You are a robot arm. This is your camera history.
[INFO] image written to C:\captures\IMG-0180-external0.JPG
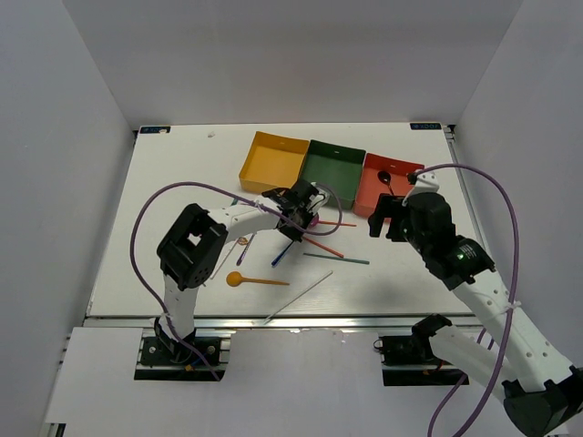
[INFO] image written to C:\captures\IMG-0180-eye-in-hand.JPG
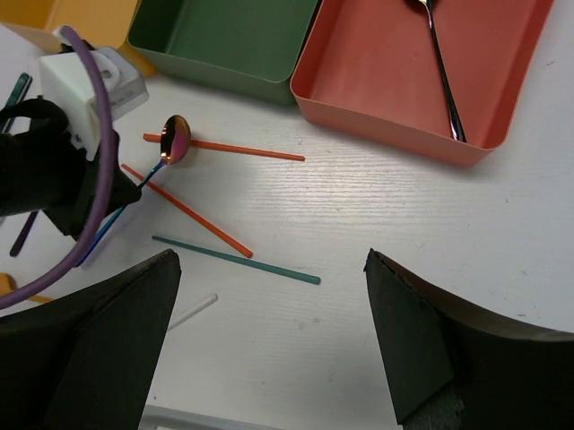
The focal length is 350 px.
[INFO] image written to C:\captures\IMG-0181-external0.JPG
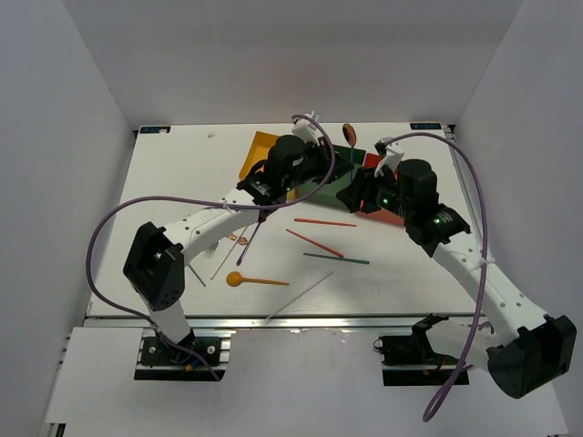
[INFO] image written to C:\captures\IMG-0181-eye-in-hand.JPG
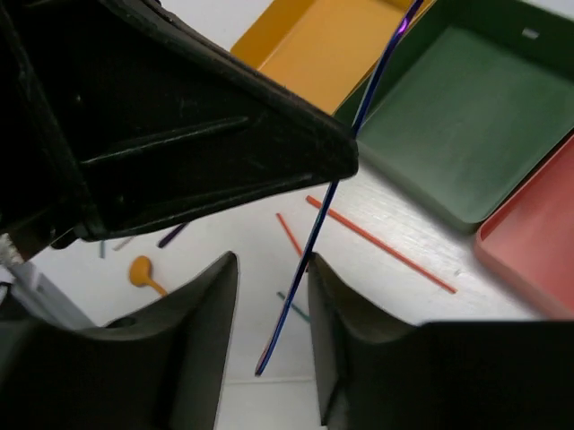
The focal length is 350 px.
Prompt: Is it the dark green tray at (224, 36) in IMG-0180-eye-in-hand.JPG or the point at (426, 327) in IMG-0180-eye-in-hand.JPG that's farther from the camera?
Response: The dark green tray at (224, 36) in IMG-0180-eye-in-hand.JPG.

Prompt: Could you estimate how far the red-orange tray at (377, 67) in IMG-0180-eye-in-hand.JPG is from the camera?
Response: 35.4 cm.

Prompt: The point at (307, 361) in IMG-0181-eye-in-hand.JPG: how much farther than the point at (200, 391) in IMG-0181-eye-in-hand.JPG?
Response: 28.9 cm.

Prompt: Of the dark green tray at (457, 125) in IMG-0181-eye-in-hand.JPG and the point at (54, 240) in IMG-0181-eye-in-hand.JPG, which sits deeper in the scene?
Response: The dark green tray at (457, 125) in IMG-0181-eye-in-hand.JPG.

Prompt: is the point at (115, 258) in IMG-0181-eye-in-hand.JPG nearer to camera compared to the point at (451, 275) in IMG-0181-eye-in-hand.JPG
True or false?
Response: False.

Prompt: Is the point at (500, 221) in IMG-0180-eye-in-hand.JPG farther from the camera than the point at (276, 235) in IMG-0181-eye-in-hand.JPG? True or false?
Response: False.

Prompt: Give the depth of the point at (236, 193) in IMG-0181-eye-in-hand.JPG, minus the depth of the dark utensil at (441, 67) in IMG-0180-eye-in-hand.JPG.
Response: -22.4 cm.

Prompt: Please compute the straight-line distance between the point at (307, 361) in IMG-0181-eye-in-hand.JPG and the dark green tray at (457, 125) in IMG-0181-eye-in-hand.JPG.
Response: 30.2 cm.

